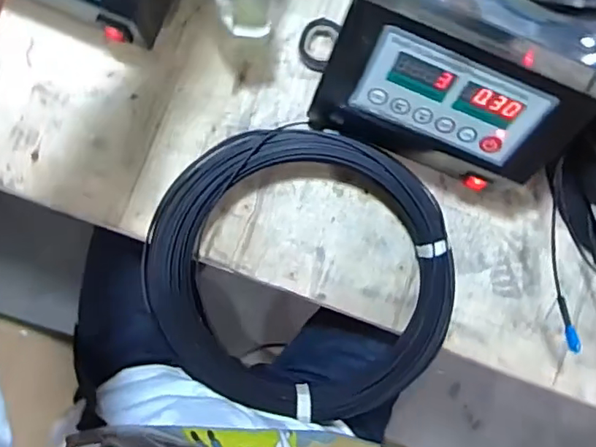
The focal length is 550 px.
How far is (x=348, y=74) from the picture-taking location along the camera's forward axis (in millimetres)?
488

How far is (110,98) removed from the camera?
1.984 ft

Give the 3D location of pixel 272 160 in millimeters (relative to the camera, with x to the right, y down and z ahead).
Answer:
(-26, -63, 554)

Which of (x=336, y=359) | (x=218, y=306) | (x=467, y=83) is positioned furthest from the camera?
(x=218, y=306)

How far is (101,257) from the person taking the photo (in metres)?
0.698

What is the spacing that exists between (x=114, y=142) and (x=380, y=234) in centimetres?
31.0

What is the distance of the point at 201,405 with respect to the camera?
541 millimetres

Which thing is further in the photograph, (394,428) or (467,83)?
(394,428)

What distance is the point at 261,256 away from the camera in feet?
2.018

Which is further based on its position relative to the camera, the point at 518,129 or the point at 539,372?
the point at 539,372

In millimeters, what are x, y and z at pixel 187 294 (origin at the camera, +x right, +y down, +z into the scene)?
(-114, 74, 572)

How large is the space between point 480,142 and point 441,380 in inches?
40.40

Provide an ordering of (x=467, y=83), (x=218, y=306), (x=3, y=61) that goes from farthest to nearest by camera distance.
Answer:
(x=218, y=306) → (x=3, y=61) → (x=467, y=83)

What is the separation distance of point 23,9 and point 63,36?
0.047 meters

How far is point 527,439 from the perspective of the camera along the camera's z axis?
1335 mm

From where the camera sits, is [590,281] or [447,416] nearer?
[590,281]

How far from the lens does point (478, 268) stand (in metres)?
0.629

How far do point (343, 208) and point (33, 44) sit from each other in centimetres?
38.0

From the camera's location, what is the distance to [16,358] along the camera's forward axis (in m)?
0.712

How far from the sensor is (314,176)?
61.6 cm

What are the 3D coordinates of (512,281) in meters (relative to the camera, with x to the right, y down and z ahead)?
(0.245, 0.066, 0.634)

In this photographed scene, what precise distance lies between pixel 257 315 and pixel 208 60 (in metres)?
0.834

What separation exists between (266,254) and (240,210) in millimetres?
57
